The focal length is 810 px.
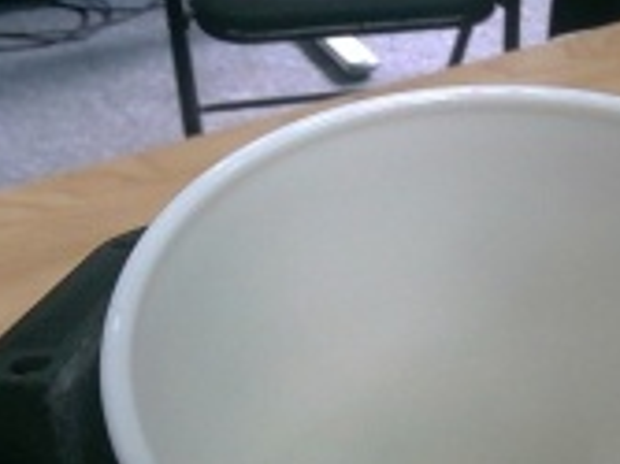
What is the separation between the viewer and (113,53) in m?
1.829

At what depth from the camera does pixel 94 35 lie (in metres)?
1.892

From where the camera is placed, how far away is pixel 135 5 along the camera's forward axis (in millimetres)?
2012

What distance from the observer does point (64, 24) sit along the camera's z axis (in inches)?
76.31

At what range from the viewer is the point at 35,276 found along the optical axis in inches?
12.79

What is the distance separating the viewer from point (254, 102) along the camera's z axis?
154.4 cm

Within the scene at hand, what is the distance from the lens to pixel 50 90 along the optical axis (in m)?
1.714

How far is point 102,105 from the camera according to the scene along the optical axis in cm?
165.8
